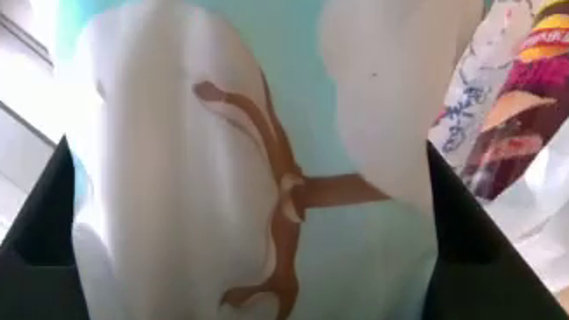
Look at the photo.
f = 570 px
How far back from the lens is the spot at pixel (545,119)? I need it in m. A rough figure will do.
roughly 0.44 m
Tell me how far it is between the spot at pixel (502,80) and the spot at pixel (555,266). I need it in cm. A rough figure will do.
roughly 22 cm
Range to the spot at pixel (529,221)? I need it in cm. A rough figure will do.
roughly 36 cm
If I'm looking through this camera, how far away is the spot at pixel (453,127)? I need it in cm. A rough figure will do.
roughly 54 cm
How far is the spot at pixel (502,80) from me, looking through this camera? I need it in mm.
roughly 527 mm
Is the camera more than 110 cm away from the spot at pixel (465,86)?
no
